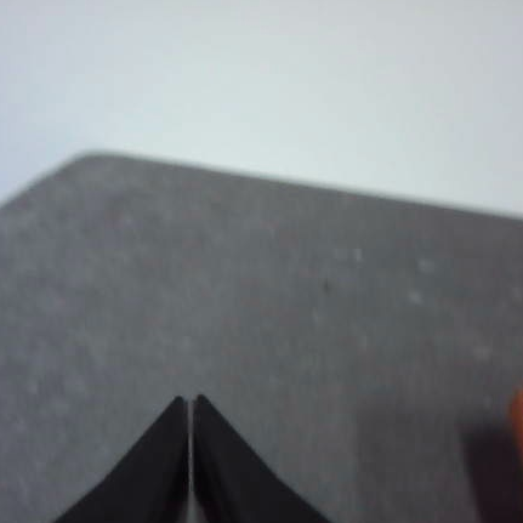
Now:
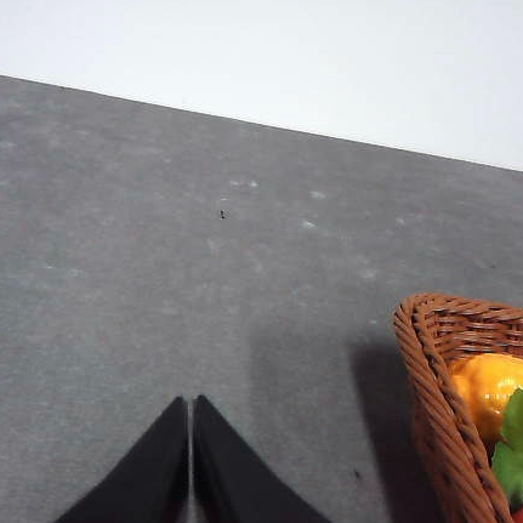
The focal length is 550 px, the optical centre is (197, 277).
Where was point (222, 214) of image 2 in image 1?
[327, 286]
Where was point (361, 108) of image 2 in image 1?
[470, 175]
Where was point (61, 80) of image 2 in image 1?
[174, 158]
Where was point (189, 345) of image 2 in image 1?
[296, 419]
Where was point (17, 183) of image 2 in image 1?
[136, 257]
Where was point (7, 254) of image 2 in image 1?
[128, 324]
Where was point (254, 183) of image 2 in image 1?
[358, 254]
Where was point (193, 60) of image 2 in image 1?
[297, 135]
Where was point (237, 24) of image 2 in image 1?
[340, 101]
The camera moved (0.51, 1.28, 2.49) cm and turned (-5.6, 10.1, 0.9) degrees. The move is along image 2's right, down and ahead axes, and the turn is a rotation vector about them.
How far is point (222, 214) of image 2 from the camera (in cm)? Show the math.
Match in image 1: (327, 286)
Lens distortion: small
Without the rotation = (327, 286) rotated by (5.6, -10.1, -0.9) degrees = (228, 231)
Disparity in y = 231 − 214 = 17 px
Pixels from centre = 231 − 277 = -46 px
Depth = (focal length × move down − pixels from centre × move ahead) / disparity = (550 × 1.28 − (-46) × 2.49) / 17 = (704 − (-114.54)) / 17 = 818.54 / 17 = 48.1 cm
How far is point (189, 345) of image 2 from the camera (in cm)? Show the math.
Match in image 1: (296, 419)
Lens distortion: small
Without the rotation = (296, 419) rotated by (5.6, -10.1, -0.9) degrees = (199, 360)
Disparity in y = 360 − 345 = 15 px
Pixels from centre = 360 − 277 = 83 px
Depth = (focal length × move down − pixels from centre × move ahead) / disparity = (550 × 1.28 − 83 × 2.49) / 15 = (704 − 206.67) / 15 = 497.33 / 15 = 33.2 cm
